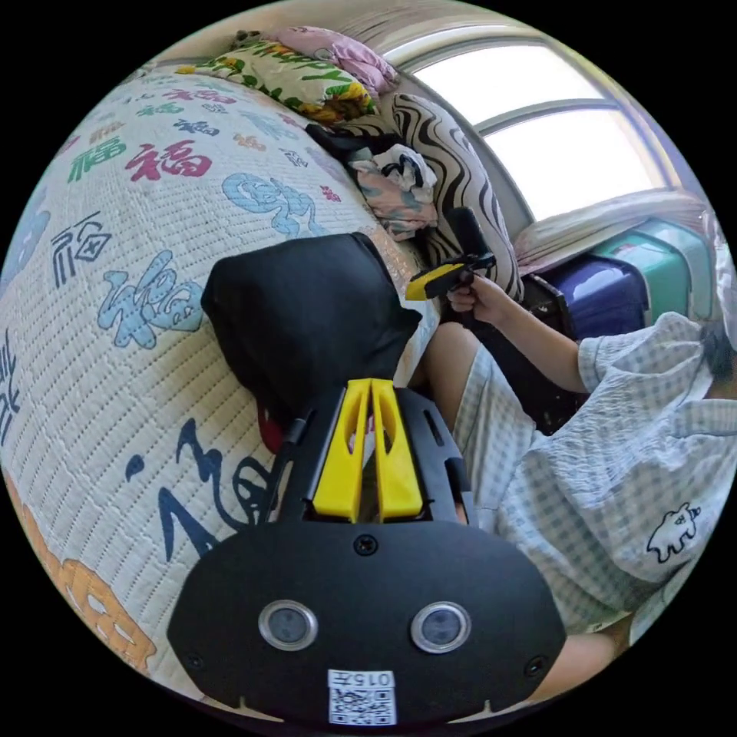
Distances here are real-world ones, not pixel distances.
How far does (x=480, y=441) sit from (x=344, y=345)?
0.289 m

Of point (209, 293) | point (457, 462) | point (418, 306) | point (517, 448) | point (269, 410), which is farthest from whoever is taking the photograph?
point (418, 306)

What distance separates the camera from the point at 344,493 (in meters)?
0.064

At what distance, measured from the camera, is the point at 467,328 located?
604 mm

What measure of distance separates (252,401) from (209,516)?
88 millimetres

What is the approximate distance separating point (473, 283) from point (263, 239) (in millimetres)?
303

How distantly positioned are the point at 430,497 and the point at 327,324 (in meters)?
0.131

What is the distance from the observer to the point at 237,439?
5.10 inches

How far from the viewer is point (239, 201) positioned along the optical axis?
0.527 ft

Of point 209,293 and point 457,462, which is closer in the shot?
point 457,462

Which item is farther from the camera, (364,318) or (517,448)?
(517,448)

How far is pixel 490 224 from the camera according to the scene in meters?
0.480

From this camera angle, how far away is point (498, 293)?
309mm

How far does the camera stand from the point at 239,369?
13.6cm

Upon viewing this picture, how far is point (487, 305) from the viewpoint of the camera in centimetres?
32.9

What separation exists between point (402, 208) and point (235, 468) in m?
0.613

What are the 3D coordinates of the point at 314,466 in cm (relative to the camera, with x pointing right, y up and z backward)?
(-2.1, -3.2, -7.2)

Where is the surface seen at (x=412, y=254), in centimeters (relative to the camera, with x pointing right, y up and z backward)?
(11.2, 34.3, -54.7)

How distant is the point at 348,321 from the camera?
175 millimetres

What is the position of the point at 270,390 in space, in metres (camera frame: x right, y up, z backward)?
(-0.074, -0.010, -0.145)

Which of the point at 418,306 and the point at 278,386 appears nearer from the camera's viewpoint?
the point at 278,386

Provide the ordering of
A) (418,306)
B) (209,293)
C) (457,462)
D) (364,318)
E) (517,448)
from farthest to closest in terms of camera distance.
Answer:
1. (418,306)
2. (517,448)
3. (364,318)
4. (209,293)
5. (457,462)

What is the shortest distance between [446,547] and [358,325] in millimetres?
169
